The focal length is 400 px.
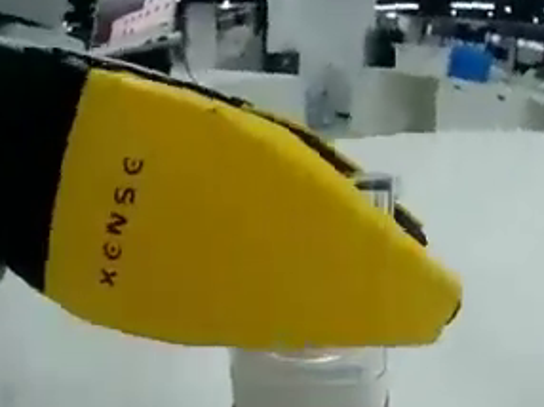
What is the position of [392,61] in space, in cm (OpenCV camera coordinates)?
(105.9, -134.2, 344.1)

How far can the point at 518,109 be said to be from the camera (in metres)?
2.16

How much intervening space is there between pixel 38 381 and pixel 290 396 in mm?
203

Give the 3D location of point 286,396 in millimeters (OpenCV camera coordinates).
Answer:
(2, 34, 66)

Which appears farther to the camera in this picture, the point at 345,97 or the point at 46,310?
the point at 345,97

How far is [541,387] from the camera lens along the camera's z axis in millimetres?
165

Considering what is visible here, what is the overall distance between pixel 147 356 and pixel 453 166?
19.95 inches

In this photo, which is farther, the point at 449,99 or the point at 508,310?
the point at 449,99

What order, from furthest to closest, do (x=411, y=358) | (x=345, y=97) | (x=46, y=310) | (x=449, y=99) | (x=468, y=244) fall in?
(x=345, y=97) → (x=449, y=99) → (x=468, y=244) → (x=46, y=310) → (x=411, y=358)

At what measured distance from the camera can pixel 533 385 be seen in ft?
0.55

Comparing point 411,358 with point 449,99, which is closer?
point 411,358

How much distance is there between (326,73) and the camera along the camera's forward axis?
4472 millimetres

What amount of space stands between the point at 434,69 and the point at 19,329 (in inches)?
126.08

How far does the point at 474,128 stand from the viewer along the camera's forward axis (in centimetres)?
250.8

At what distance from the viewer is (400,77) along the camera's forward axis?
130.41 inches

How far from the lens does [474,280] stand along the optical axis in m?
0.27

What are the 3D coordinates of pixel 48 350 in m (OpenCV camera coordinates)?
(-0.147, 0.087, 0.219)

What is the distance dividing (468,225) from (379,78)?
3.29 m

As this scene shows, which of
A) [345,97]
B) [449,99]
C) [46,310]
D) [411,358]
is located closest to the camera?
[411,358]

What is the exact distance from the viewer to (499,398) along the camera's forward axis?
0.536ft

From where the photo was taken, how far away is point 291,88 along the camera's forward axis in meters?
2.09

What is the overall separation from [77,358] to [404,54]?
3478 mm

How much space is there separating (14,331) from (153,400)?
14.1 cm
